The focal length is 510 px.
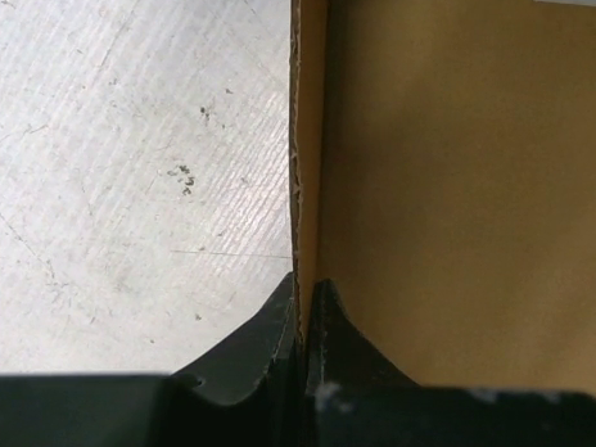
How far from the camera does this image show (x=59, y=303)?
0.707ft

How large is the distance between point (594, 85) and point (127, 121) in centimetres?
16.9

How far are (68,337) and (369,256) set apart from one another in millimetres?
133

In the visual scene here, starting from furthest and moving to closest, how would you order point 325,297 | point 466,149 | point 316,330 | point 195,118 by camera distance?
point 195,118, point 466,149, point 325,297, point 316,330

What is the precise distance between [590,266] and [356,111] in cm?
10.2

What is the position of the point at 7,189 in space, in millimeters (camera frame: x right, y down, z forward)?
(-117, -14, 210)

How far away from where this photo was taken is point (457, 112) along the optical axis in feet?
0.558

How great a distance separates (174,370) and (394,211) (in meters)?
0.114

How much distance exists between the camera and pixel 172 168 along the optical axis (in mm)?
197

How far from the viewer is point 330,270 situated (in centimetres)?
18.2

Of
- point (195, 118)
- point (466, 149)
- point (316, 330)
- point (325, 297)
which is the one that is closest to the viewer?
point (316, 330)

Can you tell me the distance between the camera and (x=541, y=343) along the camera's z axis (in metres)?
0.182

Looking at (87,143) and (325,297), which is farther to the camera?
(87,143)

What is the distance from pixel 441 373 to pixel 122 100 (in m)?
0.159

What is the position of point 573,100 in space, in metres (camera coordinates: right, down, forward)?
(0.094, -0.042, 0.167)

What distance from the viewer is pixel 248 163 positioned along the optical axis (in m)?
0.192

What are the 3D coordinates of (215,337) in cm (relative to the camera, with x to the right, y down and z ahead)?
(-3.3, 4.6, 20.7)

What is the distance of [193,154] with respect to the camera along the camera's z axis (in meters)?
0.195

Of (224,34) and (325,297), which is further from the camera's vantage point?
(224,34)

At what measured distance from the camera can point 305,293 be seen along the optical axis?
12.6 cm

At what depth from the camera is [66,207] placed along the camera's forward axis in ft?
0.680

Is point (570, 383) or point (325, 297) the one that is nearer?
point (325, 297)

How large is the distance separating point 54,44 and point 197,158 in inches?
2.72
